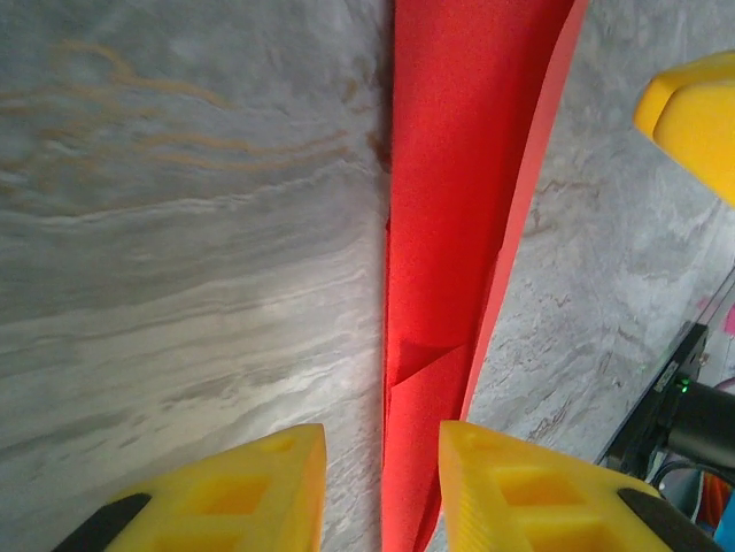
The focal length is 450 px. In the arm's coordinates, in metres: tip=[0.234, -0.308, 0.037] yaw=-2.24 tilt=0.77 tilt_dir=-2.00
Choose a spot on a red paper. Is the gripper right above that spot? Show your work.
Red paper: pixel (480, 63)
Where the gripper would land: (310, 399)
Error right in the picture ≈ 0.053 m
Error up in the picture ≈ 0.080 m
Picture right, in the arm's axes = (cos(yaw), sin(yaw)) = (cos(-2.24), sin(-2.24)) = (-0.620, -0.784)
Picture up, in the arm's axes = (-sin(yaw), cos(yaw)) = (0.784, -0.620)
Move = error right × picture right + error up × picture up = 0.053 × (-0.620, -0.784) + 0.080 × (0.784, -0.620) = (0.030, -0.091) m
Goal = tip + move = (0.234, -0.308) + (0.030, -0.091) = (0.264, -0.399) m
Distance to move = √(0.030² + (-0.091)²) = 0.096 m
Lined up (within 0.02 m)? 0.096 ≥ 0.02, so no
